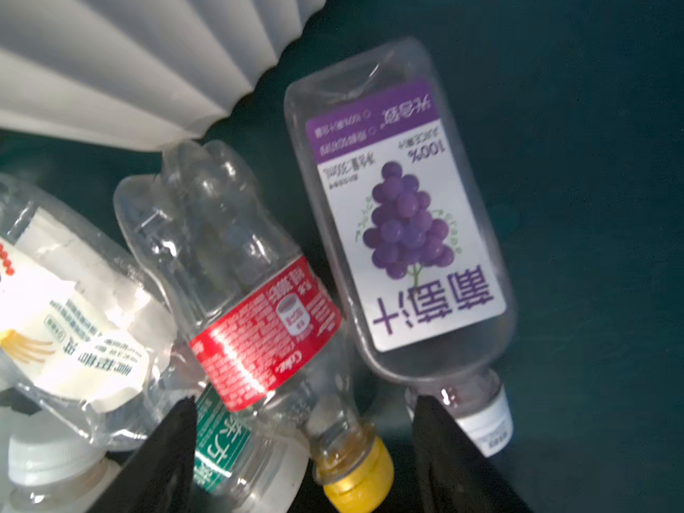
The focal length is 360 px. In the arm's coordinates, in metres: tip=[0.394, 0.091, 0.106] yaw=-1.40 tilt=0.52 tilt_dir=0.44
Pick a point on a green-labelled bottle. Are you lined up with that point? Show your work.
Green-labelled bottle: pixel (223, 443)
Where the gripper would land: (312, 360)
Gap right in the image ≈ -0.041 m
Gap up in the image ≈ -0.041 m
Image right, in the arm's axes = (cos(yaw), sin(yaw)) = (cos(-1.40), sin(-1.40)) = (0.170, -0.985)
Image up, in the arm's axes = (-sin(yaw), cos(yaw)) = (0.985, 0.170)
Move = gap right × image right + gap up × image up = -0.041 × (0.170, -0.985) + (-0.041) × (0.985, 0.170) = (-0.047, 0.033) m
New position = tip + move = (0.394, 0.091) + (-0.047, 0.033) = (0.347, 0.124) m
Distance to move = √((-0.047)² + 0.033²) = 0.057 m
Lined up (within 0.02 m)? 0.057 ≥ 0.02, so no
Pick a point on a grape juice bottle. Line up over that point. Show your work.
Grape juice bottle: pixel (404, 229)
Where the gripper would land: (312, 360)
Gap right in the image ≈ 0.036 m
Gap up in the image ≈ 0.045 m
Image right, in the arm's axes = (cos(yaw), sin(yaw)) = (cos(-1.40), sin(-1.40)) = (0.170, -0.985)
Image up, in the arm's axes = (-sin(yaw), cos(yaw)) = (0.985, 0.170)
Move = gap right × image right + gap up × image up = 0.036 × (0.170, -0.985) + 0.045 × (0.985, 0.170) = (0.050, -0.028) m
New position = tip + move = (0.394, 0.091) + (0.050, -0.028) = (0.444, 0.063) m
Distance to move = √(0.050² + (-0.028)²) = 0.057 m
Already lined up (within 0.02 m)? 0.057 ≥ 0.02, so no
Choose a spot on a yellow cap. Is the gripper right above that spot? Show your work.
Yellow cap: pixel (361, 480)
Where the gripper would land: (312, 360)
Gap right in the image ≈ 0.018 m
Gap up in the image ≈ -0.049 m
Image right, in the arm's axes = (cos(yaw), sin(yaw)) = (cos(-1.40), sin(-1.40)) = (0.170, -0.985)
Image up, in the arm's axes = (-sin(yaw), cos(yaw)) = (0.985, 0.170)
Move = gap right × image right + gap up × image up = 0.018 × (0.170, -0.985) + (-0.049) × (0.985, 0.170) = (-0.045, -0.026) m
New position = tip + move = (0.394, 0.091) + (-0.045, -0.026) = (0.349, 0.065) m
Distance to move = √((-0.045)² + (-0.026)²) = 0.052 m
Lined up (within 0.02 m)? 0.052 ≥ 0.02, so no
